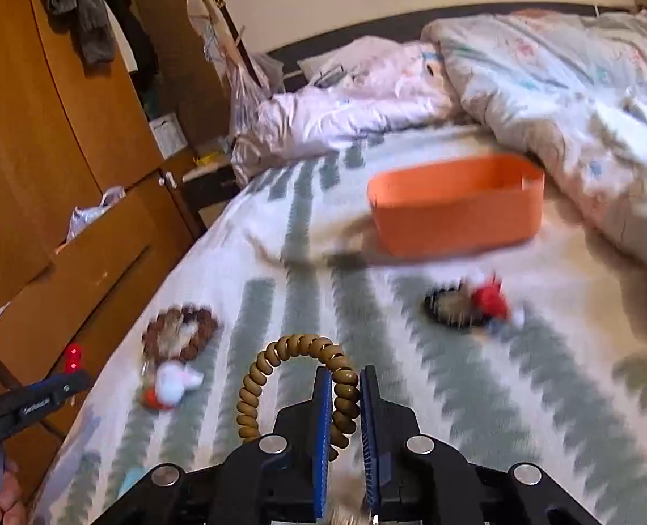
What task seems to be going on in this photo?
A gripper seems to be picking up small beaded or coiled bands, probably to put them in the orange container.
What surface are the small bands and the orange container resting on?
A bed with a white and grey-green patterned cover
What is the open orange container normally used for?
It is used for holding and storing small items.
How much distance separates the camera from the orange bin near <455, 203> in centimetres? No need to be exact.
32 centimeters
